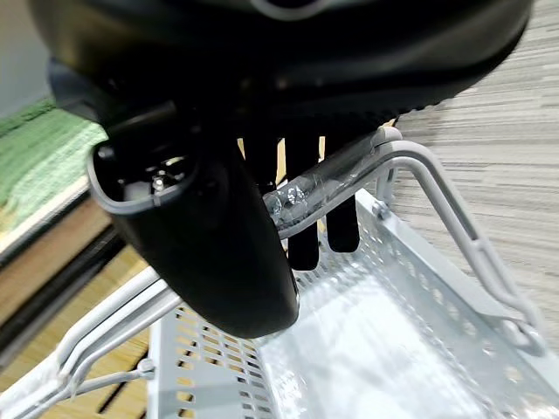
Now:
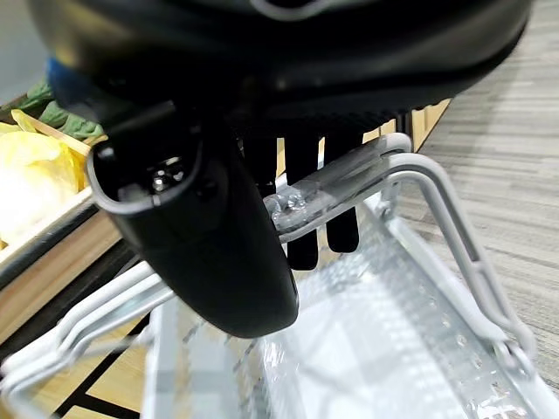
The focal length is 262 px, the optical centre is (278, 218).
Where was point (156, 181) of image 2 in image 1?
on the gripper
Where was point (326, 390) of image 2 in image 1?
out of view
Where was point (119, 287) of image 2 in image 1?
moved
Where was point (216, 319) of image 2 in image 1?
on the gripper
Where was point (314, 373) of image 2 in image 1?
out of view
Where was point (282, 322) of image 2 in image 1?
on the gripper
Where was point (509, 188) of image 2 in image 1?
hidden
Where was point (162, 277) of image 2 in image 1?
on the gripper
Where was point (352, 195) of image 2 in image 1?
moved
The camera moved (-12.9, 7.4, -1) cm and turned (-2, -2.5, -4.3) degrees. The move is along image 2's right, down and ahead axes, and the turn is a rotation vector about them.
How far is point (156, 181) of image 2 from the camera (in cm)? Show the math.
Same point in image 1: it moves with the camera, so can't triangulate
Depth ≈ 5.1 cm
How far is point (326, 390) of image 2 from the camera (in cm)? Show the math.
Same point in image 1: out of view, so can't triangulate
Depth ≈ 31.2 cm
